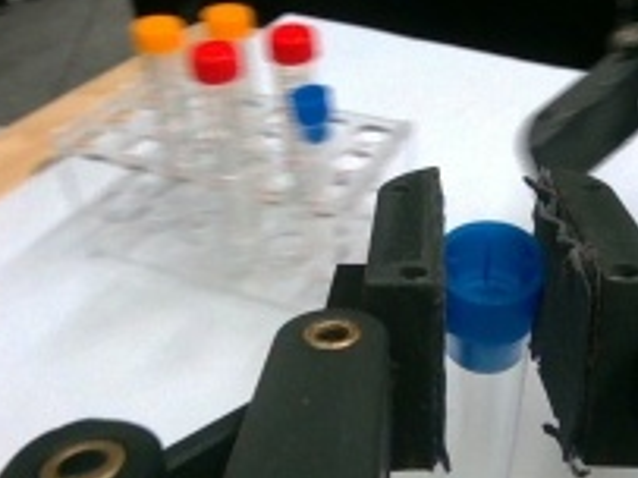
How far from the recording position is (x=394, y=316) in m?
0.074

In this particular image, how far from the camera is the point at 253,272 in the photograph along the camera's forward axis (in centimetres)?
36.1

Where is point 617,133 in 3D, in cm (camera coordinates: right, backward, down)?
(8.4, -18.0, -2.9)

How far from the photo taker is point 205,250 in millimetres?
375

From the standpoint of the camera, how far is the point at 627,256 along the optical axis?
0.234 feet

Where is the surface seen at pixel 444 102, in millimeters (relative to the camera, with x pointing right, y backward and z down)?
(92, -485, -99)

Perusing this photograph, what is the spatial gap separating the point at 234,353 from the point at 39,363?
87 mm

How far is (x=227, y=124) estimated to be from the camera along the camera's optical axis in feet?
0.978

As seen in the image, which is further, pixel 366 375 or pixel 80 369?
pixel 80 369

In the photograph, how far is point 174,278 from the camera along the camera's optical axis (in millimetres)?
367

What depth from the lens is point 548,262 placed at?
0.277ft

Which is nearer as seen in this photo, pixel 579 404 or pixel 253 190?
pixel 579 404

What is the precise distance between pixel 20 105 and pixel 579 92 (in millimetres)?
1892

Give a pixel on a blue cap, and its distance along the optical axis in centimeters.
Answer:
(491, 284), 8.7 centimeters

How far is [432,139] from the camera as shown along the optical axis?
17.62 inches

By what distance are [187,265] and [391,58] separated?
26.6cm

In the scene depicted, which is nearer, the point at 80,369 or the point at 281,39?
the point at 281,39
